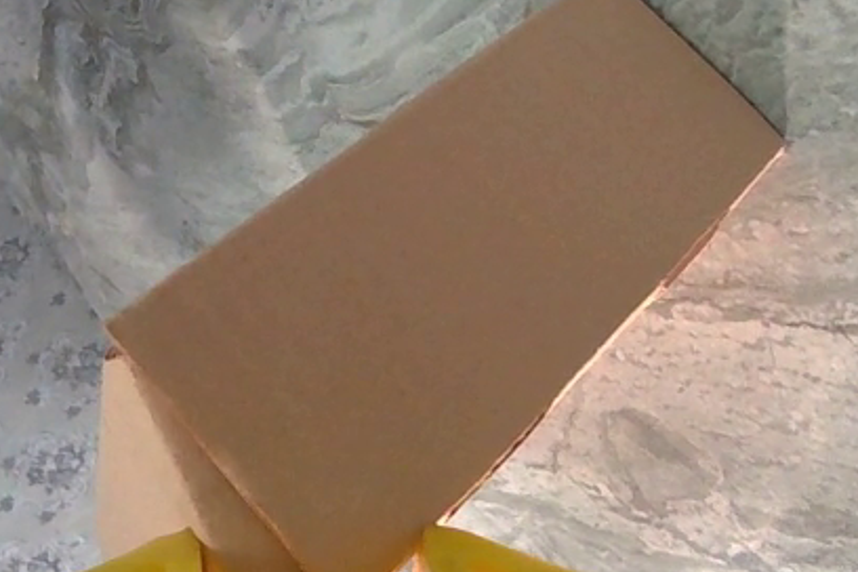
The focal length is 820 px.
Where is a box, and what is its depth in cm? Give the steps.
Location: (322, 379)
Endpoints: (286, 194), (530, 426)
Span in the image = sqrt((530 - 286)**2 + (426 - 194)**2) = 337 px
Real span ~ 4.0 cm
Distance from the camera = focal length * real span / span in the image = 820 * 4.0 / 337 = 9.7 cm
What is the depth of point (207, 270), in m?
0.094
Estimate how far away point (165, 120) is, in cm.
32.1
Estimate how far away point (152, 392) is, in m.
0.088
